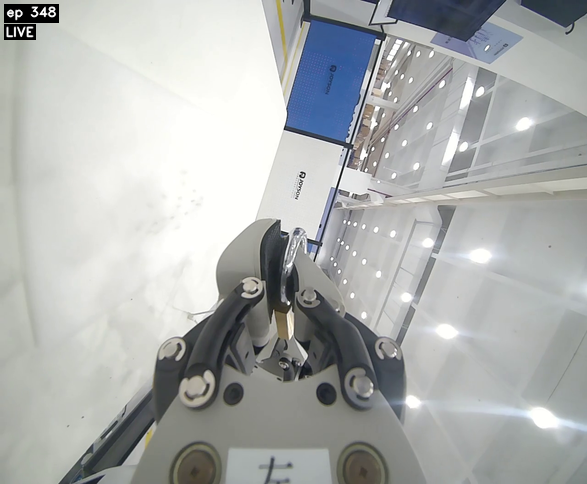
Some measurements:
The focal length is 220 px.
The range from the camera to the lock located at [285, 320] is 12 cm.
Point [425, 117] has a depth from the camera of 497 cm.
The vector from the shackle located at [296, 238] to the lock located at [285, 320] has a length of 5 cm.
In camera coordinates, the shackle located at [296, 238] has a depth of 12 cm.
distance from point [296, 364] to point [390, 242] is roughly 615 cm
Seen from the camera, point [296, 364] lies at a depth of 21 cm.
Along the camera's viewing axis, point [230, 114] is 31 cm out.
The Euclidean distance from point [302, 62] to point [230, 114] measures 334 cm.
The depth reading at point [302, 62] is 281 cm.
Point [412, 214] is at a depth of 526 cm.
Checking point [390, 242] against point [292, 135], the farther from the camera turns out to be point [390, 242].
